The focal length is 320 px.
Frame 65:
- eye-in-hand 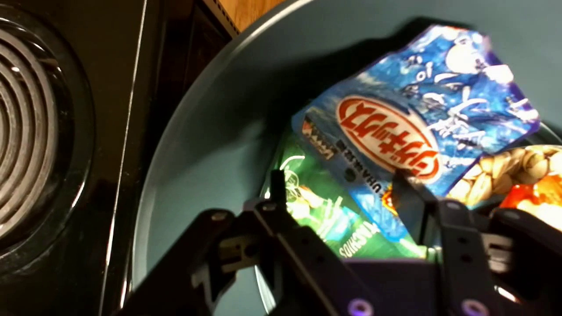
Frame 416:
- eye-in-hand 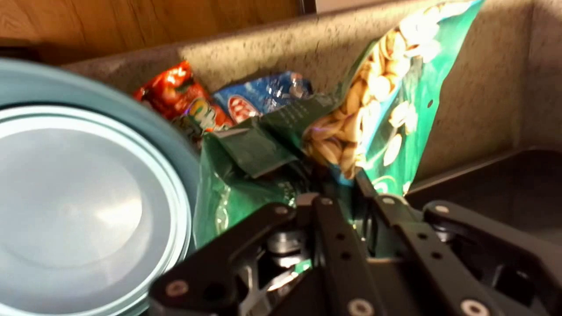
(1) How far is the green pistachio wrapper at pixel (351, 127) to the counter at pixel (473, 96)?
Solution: That's roughly 42.6 centimetres.
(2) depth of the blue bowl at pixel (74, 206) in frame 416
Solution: I'd estimate 30.2 centimetres.
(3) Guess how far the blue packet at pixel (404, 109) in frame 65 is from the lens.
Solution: 18.1 centimetres, roughly.
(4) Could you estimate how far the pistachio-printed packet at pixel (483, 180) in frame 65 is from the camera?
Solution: The camera is 18.9 centimetres from the pistachio-printed packet at pixel (483, 180) in frame 65.
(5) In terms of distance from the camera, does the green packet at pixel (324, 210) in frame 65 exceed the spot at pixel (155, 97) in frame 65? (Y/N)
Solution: N
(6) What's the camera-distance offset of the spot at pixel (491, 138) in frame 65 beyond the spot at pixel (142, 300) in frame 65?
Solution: By about 9.7 centimetres.
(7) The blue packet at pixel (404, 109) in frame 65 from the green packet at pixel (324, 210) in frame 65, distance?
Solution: My estimate is 7.7 centimetres.
